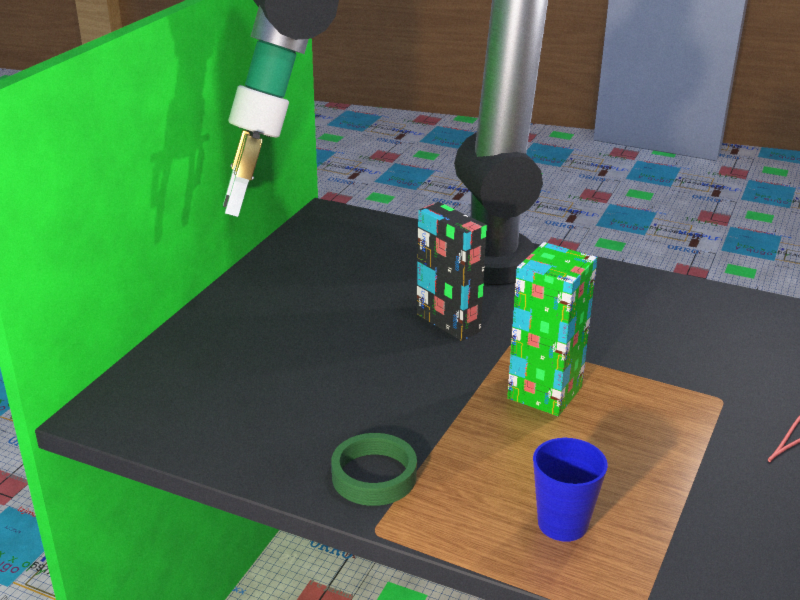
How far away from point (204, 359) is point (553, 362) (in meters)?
0.454

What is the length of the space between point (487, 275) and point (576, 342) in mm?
303

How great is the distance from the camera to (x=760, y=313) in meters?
1.450

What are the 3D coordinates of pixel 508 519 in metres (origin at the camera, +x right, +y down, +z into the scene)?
(0.115, 0.232, 1.095)

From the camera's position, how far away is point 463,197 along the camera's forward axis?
3149 mm

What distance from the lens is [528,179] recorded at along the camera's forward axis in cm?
144.4

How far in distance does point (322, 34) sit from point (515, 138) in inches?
95.98

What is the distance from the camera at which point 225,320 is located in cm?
142.8

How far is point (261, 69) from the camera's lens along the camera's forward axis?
52.08 inches

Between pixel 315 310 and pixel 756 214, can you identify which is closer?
pixel 315 310

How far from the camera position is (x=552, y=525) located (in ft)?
3.474

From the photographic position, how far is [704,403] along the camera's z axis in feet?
4.167

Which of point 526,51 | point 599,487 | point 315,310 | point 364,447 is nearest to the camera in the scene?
point 599,487

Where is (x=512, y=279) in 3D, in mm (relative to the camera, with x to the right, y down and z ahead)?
(164, -30, 1510)

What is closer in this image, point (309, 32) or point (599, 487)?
point (599, 487)

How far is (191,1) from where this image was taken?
1.336 m

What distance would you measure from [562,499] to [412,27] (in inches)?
111.16

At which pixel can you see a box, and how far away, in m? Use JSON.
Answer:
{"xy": [450, 270], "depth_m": 1.351}
